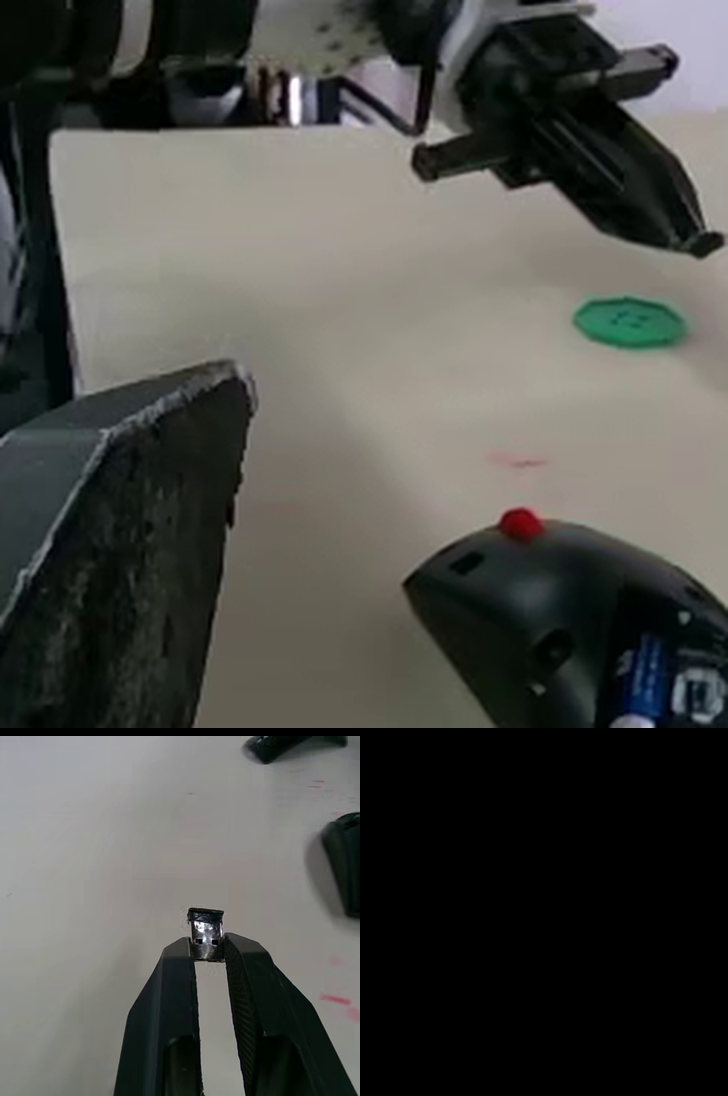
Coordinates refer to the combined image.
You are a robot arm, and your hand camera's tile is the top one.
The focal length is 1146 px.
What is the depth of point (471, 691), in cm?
27.7
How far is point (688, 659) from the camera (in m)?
0.258
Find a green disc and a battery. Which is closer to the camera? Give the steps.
Green disc: at (630, 323), depth ≈ 49.0 cm
Battery: at (622, 706), depth ≈ 24.7 cm
Compare the depths: 24.7 < 49.0
Closer: battery
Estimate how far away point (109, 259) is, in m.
0.544
